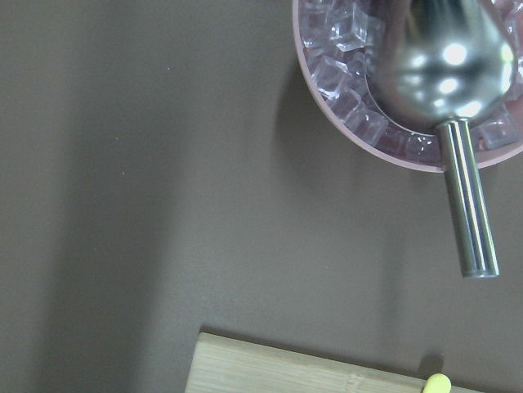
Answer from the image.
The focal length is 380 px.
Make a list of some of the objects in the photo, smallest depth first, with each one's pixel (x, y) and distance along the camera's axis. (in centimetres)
1. metal ice scoop: [442, 68], 23.4 cm
2. pink bowl: [485, 158], 25.4 cm
3. clear ice cube: [418, 147], 26.1 cm
4. clear ice cube: [500, 130], 26.1 cm
5. clear ice cube: [393, 142], 26.4 cm
6. clear ice cube: [348, 101], 26.5 cm
7. clear ice cube: [369, 125], 26.5 cm
8. clear ice cube: [315, 32], 26.7 cm
9. clear ice cube: [328, 76], 26.8 cm
10. clear ice cube: [355, 60], 27.4 cm
11. clear ice cube: [348, 25], 27.6 cm
12. wooden board: [220, 364], 33.5 cm

